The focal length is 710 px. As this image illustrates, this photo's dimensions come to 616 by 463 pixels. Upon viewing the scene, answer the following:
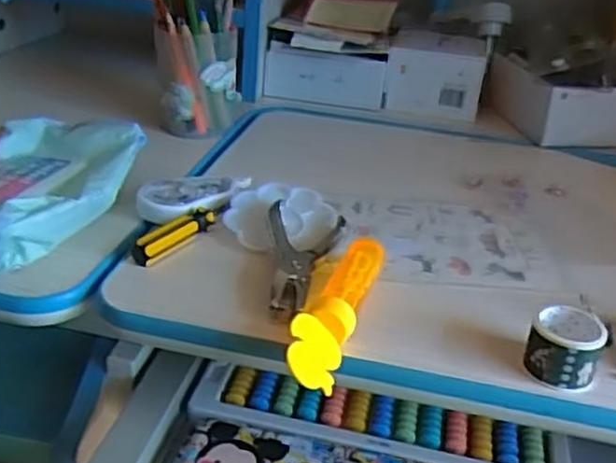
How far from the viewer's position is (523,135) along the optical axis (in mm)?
737

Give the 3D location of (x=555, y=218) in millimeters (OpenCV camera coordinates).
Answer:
(193, -10, 555)

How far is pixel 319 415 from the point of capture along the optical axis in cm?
50.0

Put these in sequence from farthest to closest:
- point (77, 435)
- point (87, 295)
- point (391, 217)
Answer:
point (391, 217)
point (77, 435)
point (87, 295)

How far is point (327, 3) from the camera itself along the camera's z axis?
0.77 m

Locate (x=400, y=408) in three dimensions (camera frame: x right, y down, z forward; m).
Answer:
(0.065, 0.124, 0.505)

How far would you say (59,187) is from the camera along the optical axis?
48.3 cm

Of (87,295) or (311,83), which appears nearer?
(87,295)

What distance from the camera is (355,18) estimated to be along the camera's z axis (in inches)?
30.54

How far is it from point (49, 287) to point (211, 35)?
0.916 feet

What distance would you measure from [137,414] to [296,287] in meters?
0.13

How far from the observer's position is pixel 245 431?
0.47m

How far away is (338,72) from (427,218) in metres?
0.27

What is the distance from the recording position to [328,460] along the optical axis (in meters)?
0.46

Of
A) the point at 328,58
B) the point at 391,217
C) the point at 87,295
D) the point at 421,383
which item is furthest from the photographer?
the point at 328,58

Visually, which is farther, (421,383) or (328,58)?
(328,58)

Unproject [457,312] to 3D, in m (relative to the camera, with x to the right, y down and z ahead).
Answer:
(0.087, 0.047, 0.415)

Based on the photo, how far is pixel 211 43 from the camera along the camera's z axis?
0.62 m

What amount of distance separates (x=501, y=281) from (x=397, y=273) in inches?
2.69

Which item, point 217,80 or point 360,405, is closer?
point 360,405

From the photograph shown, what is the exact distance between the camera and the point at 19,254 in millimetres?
429

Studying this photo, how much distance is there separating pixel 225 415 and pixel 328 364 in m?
0.15

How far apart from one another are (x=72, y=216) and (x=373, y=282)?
0.627 ft
